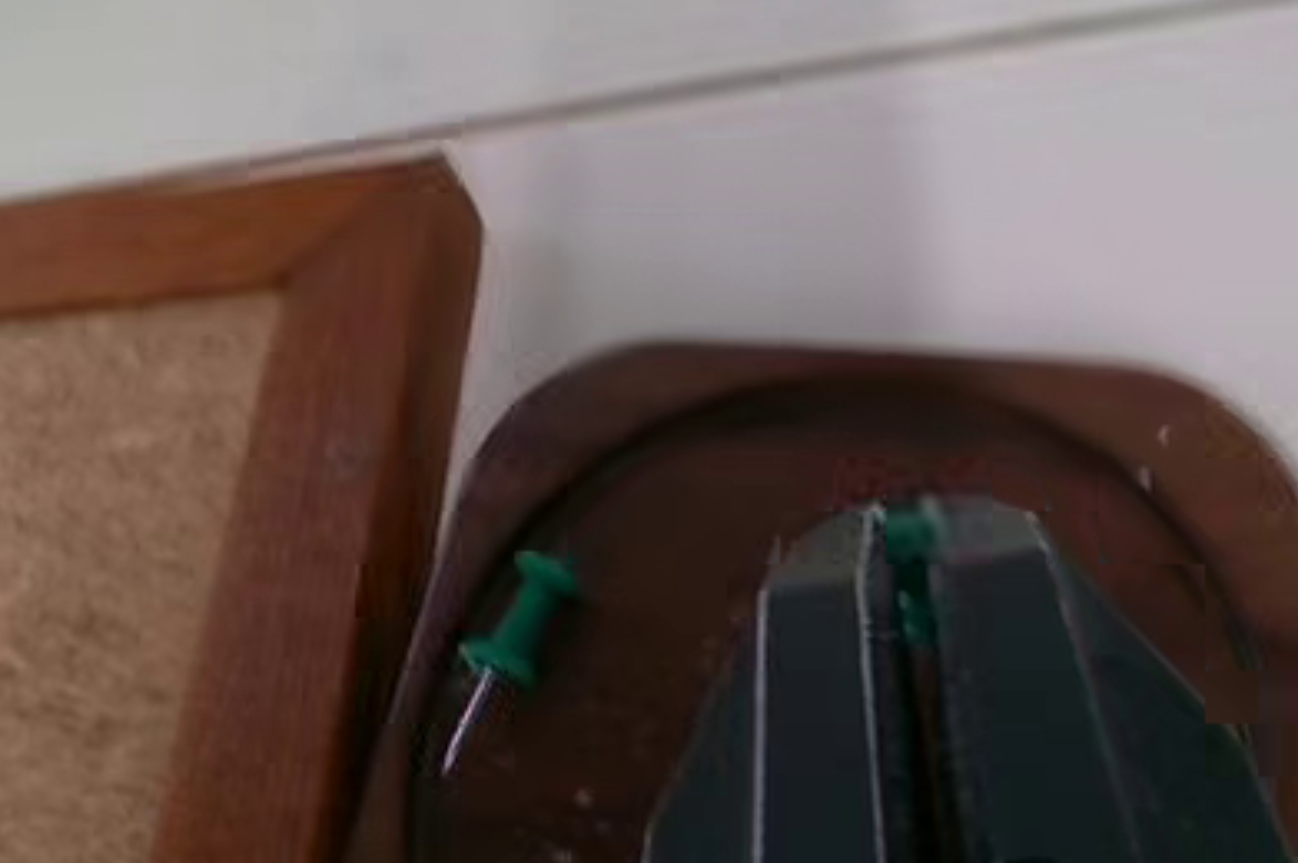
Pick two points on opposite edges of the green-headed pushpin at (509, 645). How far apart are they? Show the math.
True size ≈ 2.1 cm
Opposite edges: (444, 752), (560, 562)
Apparent size = √((560 − 444)² + (752 − 562)²) = 223 px
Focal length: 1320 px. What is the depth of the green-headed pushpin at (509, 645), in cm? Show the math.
Depth = focal length × true size / apparent size = 1320 × 2.1 / 223 = 12.4 cm
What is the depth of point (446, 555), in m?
0.130
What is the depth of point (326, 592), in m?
0.129
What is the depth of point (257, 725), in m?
0.123
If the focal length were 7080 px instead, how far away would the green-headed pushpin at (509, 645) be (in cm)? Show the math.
Depth = focal length × true size / apparent size = 7080 × 2.1 / 223 = 66.7 cm
